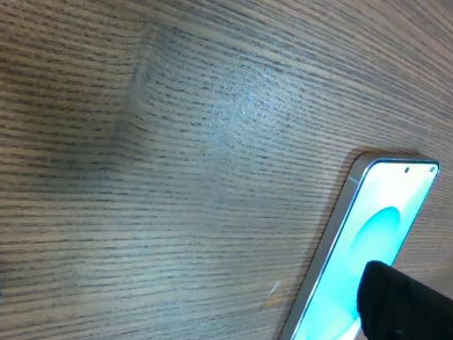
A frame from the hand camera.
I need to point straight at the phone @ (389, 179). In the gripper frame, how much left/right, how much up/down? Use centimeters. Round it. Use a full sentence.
The alignment correction needed for the phone @ (389, 179) in the gripper's frame is 10 cm to the right and 2 cm down.
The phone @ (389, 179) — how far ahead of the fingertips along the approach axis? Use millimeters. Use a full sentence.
In the pointing direction, the distance still to close between the jaws and the phone @ (389, 179) is 83 mm.
